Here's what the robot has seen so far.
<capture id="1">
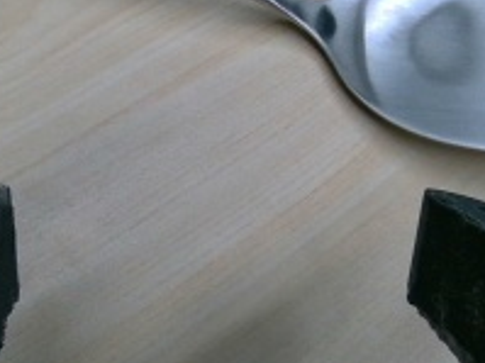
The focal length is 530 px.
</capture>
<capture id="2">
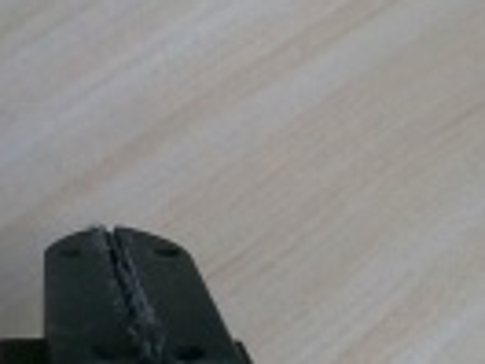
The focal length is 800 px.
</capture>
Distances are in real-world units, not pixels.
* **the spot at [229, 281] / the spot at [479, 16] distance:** 8 centimeters.
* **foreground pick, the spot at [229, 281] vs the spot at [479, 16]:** The spot at [229, 281].
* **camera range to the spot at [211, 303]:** 9 centimeters.
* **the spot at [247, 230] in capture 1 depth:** 14 centimeters.
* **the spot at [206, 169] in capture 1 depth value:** 14 centimeters.
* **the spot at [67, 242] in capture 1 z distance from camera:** 13 centimeters.
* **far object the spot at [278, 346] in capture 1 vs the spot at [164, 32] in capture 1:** The spot at [164, 32] in capture 1.
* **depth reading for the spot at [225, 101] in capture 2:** 15 centimeters.
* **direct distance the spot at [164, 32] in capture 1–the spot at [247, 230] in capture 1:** 7 centimeters.
